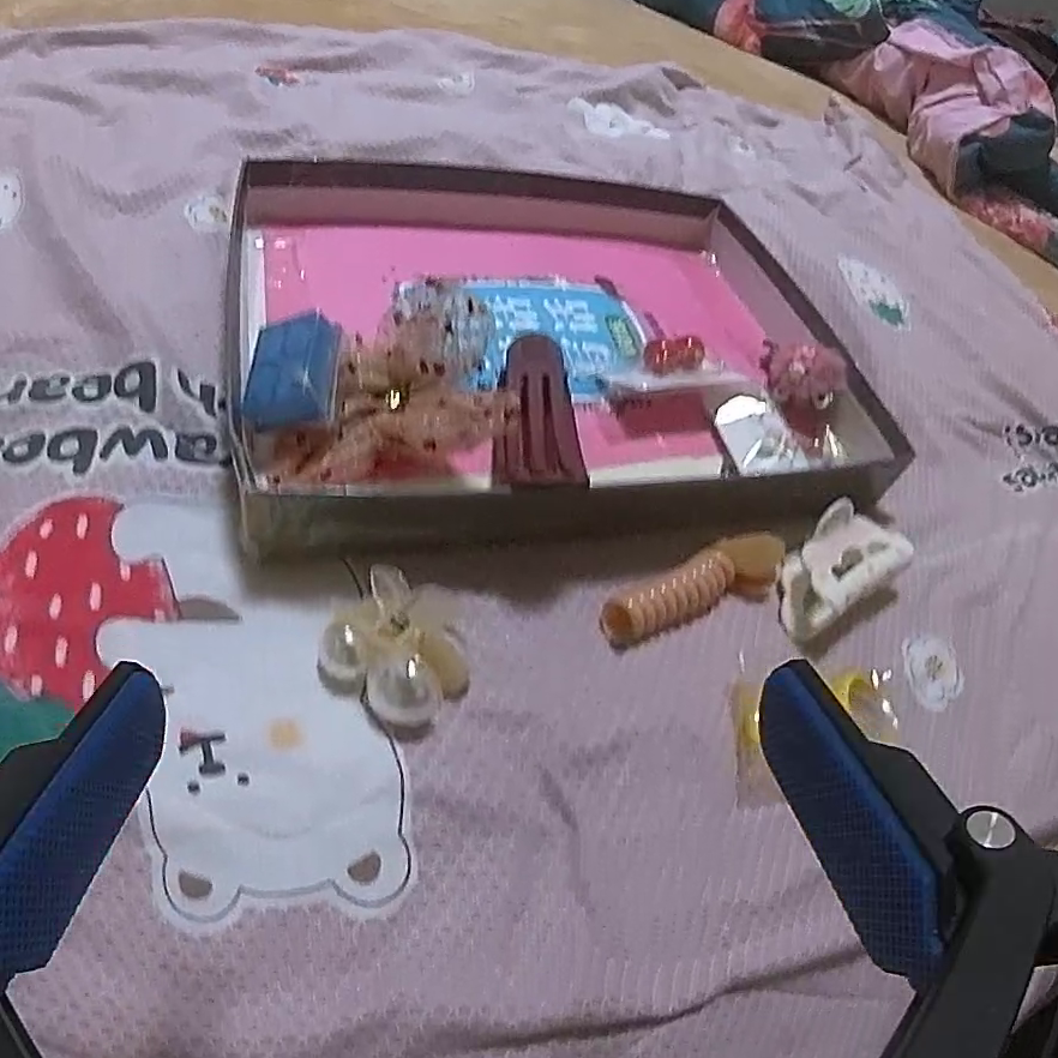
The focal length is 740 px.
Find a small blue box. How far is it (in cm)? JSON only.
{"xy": [292, 373], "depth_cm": 26.0}
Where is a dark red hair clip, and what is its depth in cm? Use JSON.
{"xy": [543, 427], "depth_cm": 29.1}
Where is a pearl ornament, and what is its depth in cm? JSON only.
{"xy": [388, 649], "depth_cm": 21.6}
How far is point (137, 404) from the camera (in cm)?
27.6
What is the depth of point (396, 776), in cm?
20.4
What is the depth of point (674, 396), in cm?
35.0
